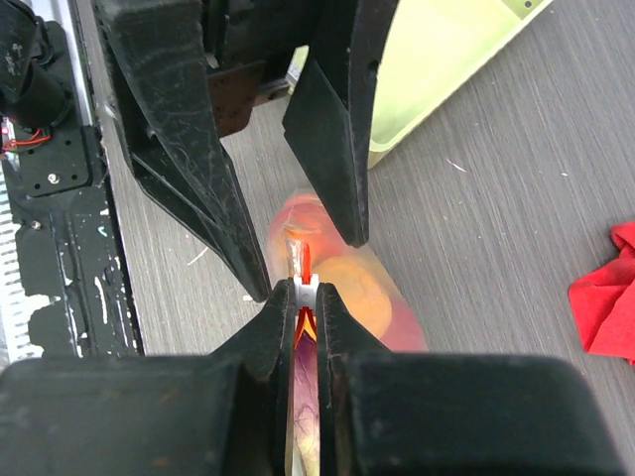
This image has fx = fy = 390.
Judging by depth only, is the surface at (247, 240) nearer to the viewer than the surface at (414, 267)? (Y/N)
Y
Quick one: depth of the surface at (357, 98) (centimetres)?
The depth of the surface at (357, 98) is 15.1cm.
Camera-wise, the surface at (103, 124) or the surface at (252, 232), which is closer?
Comparing how far the surface at (103, 124) and the surface at (252, 232) are from the camera, the nearer is the surface at (252, 232).
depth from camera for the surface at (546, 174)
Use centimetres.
From where the picture was taken, the surface at (546, 174) is about 43.3cm away.
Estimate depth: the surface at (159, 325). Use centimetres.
The estimated depth of the surface at (159, 325) from the camera is 40.3cm.
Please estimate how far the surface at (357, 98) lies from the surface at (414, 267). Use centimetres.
Between the surface at (357, 98) and the surface at (414, 267), the distance is 29.3cm.
